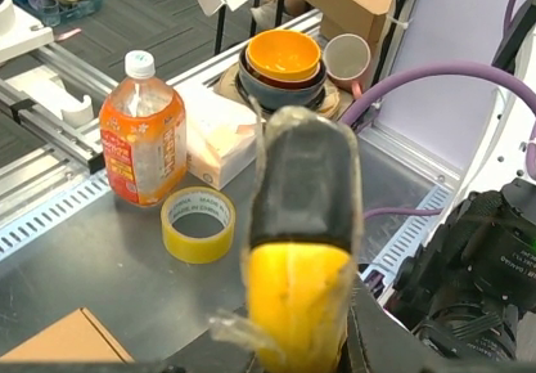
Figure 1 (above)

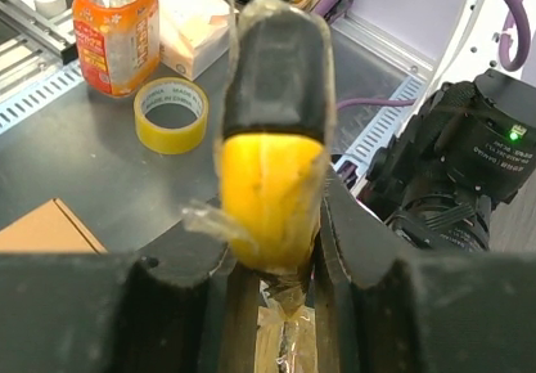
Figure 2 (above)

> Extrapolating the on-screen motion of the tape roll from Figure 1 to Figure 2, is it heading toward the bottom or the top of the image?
the top
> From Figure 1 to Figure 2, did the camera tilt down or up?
down
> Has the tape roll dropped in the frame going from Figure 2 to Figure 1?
yes
